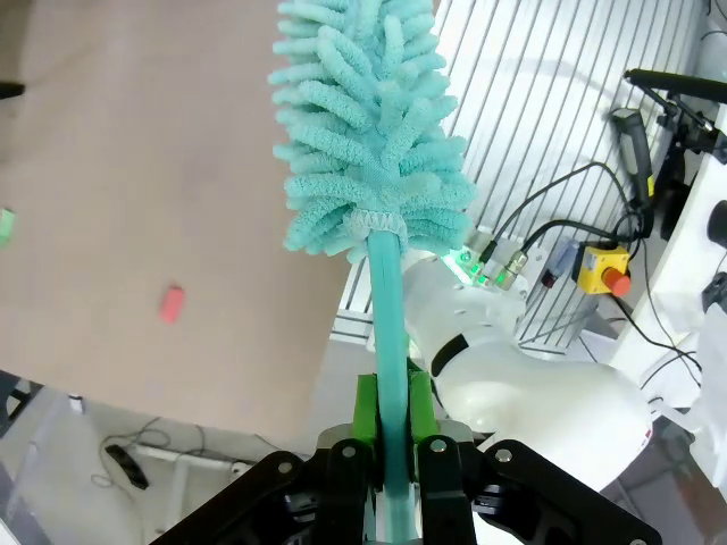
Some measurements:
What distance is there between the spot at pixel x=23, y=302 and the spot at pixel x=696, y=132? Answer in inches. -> 39.7 inches
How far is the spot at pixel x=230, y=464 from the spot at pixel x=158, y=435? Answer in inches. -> 14.6 inches
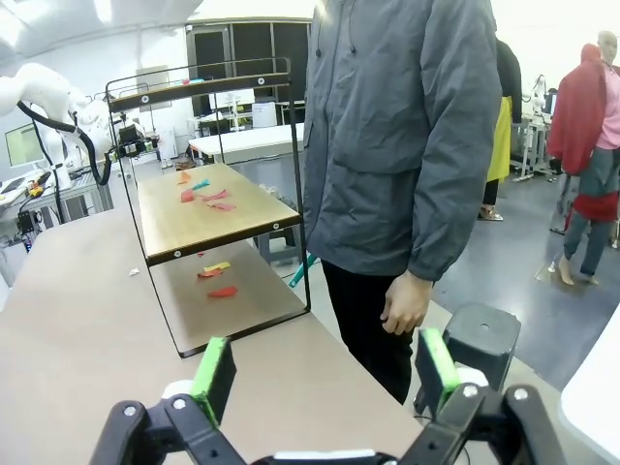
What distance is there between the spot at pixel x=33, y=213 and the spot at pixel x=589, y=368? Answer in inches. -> 109.7 inches
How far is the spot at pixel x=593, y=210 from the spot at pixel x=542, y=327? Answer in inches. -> 29.6 inches
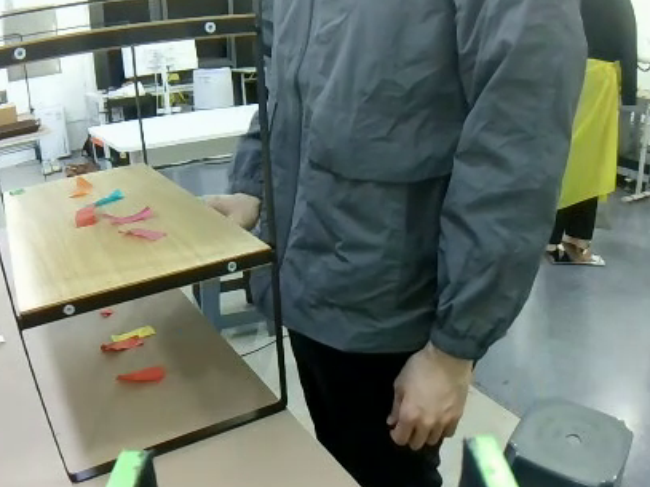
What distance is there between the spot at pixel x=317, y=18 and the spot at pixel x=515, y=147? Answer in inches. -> 10.4 inches
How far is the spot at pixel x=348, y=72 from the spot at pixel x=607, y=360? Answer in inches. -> 74.7 inches
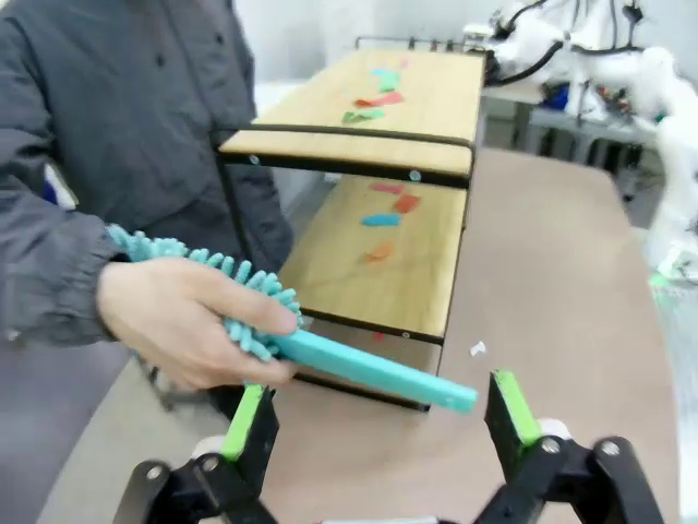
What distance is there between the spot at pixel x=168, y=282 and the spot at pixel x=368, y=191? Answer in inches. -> 15.8 inches
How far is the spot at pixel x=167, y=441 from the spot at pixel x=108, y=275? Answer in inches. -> 54.6 inches
